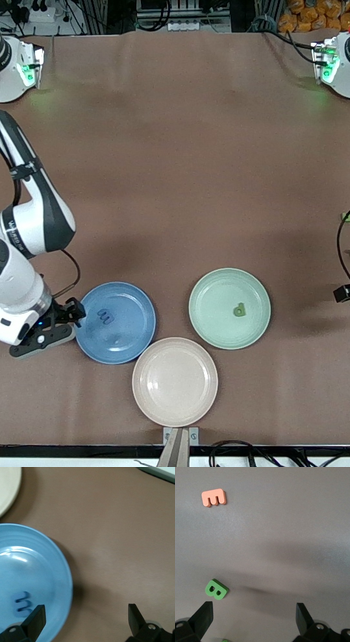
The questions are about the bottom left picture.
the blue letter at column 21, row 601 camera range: 214 millimeters.
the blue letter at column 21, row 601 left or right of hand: Left.
